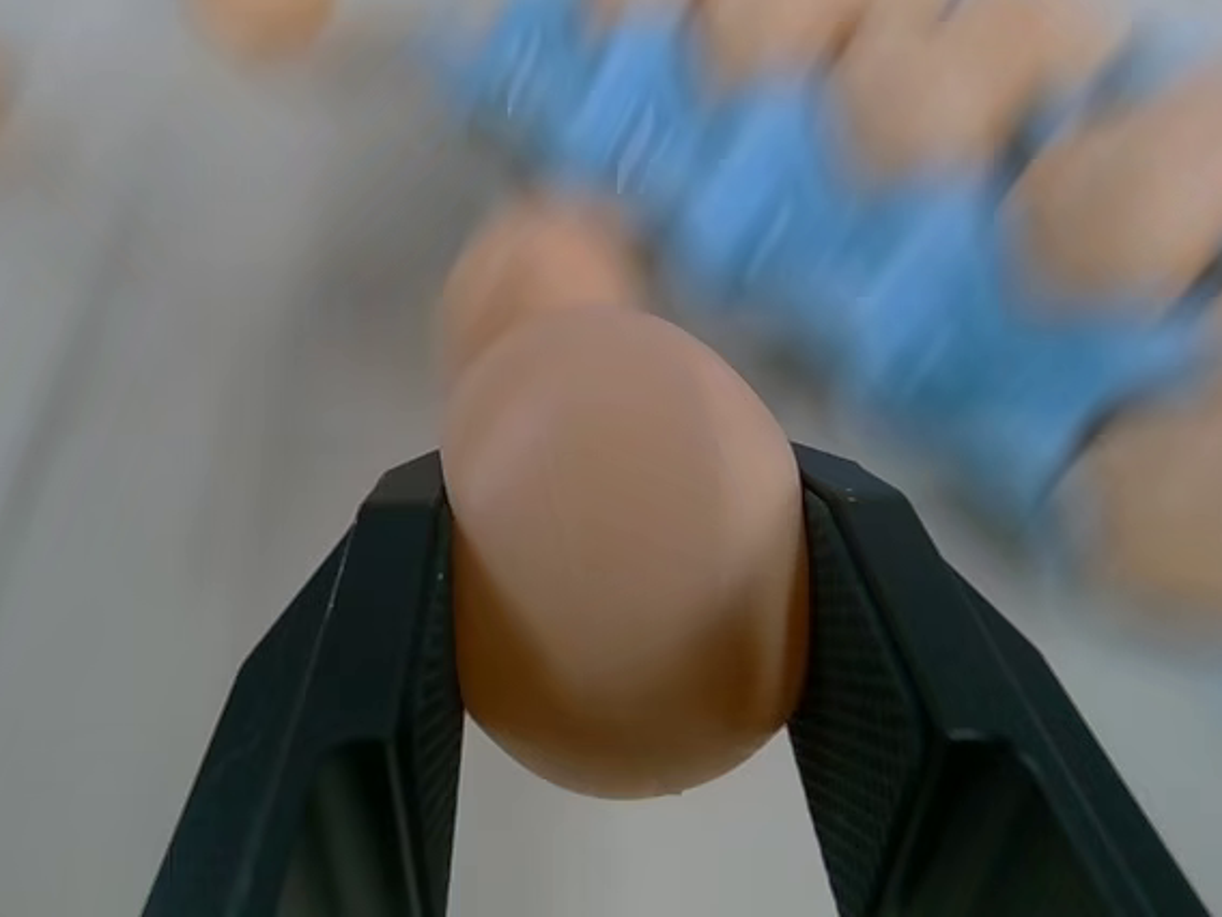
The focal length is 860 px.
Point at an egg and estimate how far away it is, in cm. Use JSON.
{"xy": [631, 571], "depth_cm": 7.1}
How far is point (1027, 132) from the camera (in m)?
0.192
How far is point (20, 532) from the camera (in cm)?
16.9
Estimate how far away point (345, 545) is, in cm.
7.2
